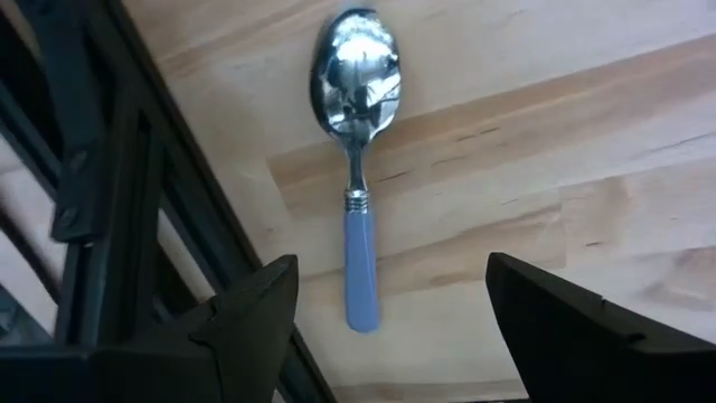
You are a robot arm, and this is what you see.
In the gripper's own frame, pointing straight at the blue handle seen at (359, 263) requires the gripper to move down.
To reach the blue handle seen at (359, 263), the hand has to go left.
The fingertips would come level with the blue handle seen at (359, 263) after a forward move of 2.6 inches.
